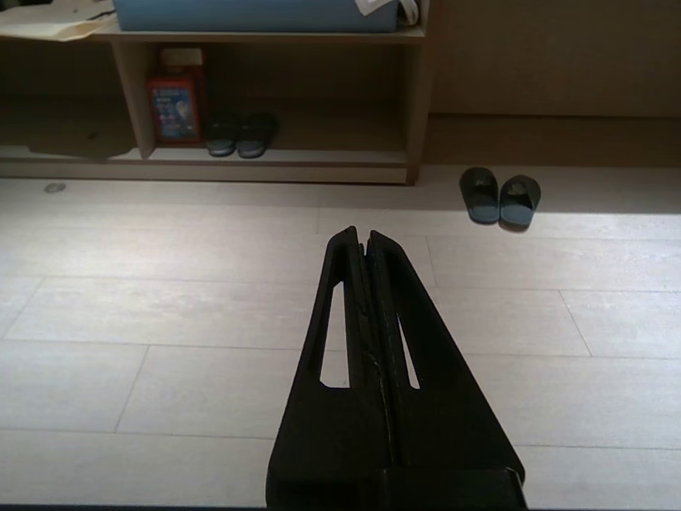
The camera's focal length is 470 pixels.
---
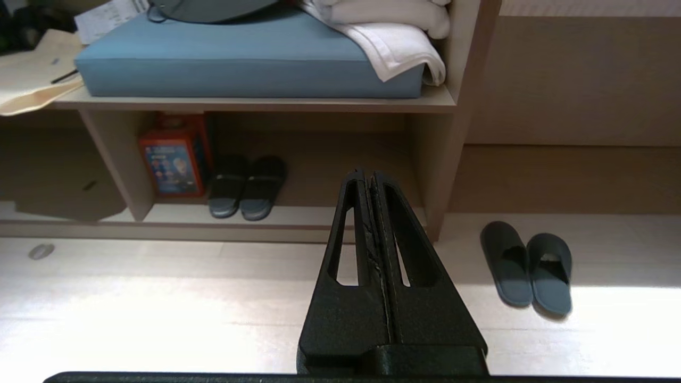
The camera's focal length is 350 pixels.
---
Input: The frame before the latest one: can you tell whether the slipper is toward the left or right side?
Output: Right
